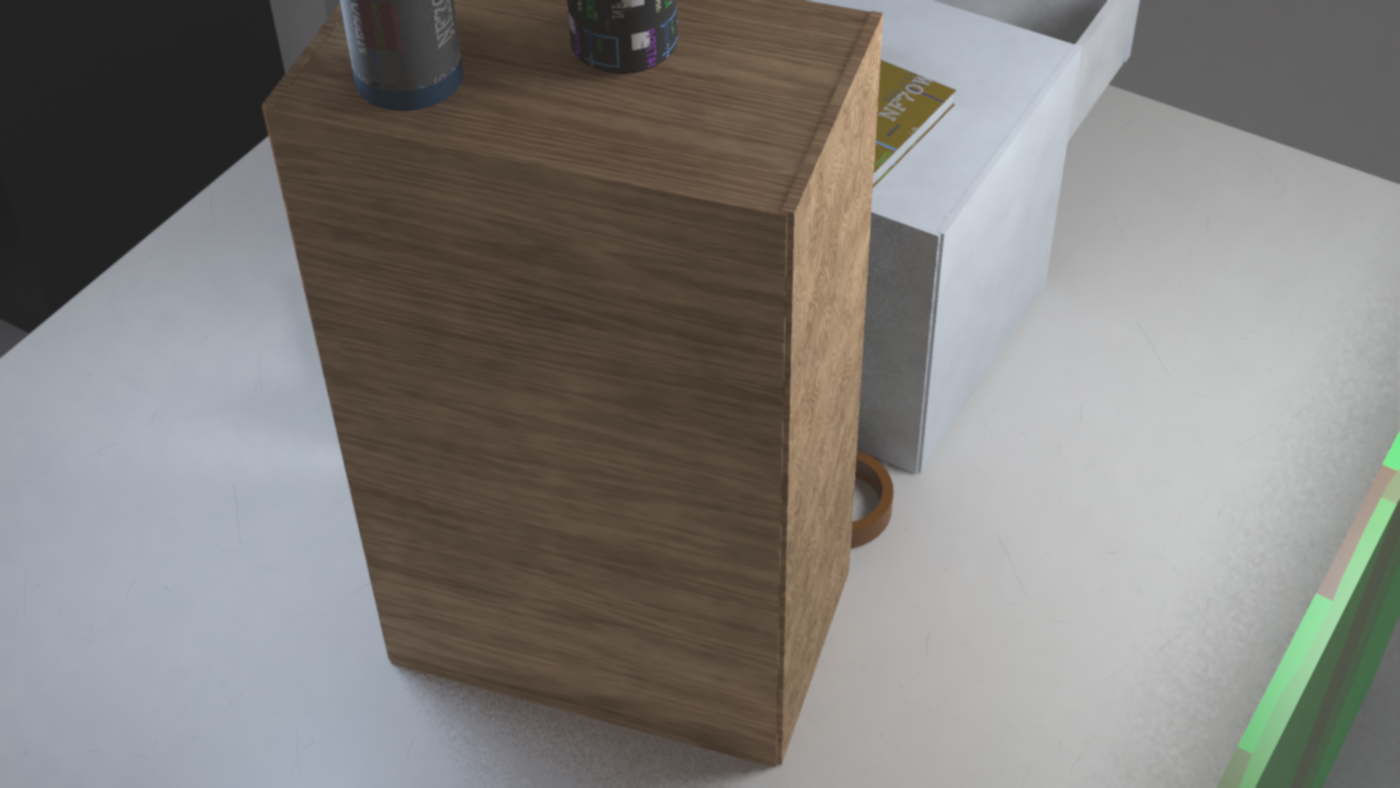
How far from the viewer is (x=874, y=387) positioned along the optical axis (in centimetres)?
165.2

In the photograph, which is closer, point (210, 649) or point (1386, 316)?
point (210, 649)

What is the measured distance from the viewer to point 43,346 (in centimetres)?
182.8

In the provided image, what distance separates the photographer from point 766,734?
1.470 metres

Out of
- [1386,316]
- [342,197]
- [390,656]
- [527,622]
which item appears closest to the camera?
[342,197]

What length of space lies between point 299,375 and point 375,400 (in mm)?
490

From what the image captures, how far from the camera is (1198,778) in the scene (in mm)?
1486

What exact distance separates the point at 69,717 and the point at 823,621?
60.2 centimetres

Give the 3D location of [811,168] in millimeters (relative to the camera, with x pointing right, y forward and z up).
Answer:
(64, 1116, 129)

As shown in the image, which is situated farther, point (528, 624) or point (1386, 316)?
point (1386, 316)

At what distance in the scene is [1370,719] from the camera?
7.905 feet

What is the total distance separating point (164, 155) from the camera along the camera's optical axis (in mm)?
2912

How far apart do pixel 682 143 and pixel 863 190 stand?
0.196 metres

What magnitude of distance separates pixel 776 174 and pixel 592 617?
44.8 centimetres

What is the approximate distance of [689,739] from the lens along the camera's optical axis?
4.952 ft

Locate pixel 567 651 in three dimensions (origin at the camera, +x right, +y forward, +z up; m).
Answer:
(-0.100, 1.476, -0.195)

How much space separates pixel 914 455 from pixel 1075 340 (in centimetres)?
23.1

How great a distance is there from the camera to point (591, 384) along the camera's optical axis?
1.246m

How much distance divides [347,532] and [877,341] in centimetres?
48.0

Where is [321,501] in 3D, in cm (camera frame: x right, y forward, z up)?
(-32.8, 169.1, -9.3)

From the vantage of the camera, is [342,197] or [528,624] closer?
[342,197]

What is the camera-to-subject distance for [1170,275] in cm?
186.8

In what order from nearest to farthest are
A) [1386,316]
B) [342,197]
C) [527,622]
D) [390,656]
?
[342,197] < [527,622] < [390,656] < [1386,316]
